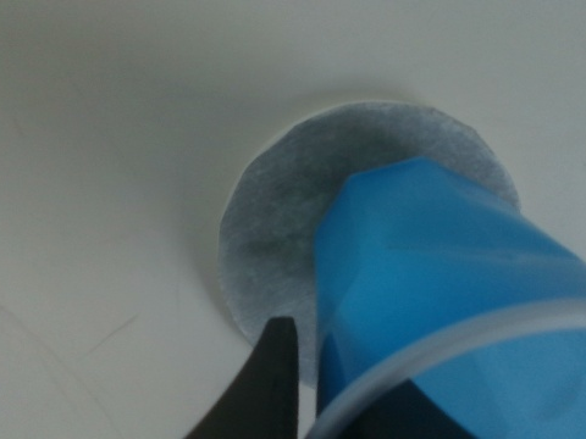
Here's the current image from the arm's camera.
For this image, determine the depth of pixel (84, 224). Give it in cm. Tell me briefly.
Close to 15.6 cm.
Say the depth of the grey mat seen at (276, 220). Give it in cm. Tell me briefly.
Looks like 15.8 cm.
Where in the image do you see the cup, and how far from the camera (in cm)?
(462, 281), 15.1 cm
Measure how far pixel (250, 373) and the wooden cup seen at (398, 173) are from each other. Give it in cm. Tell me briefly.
This photo doesn't show any wooden cup.
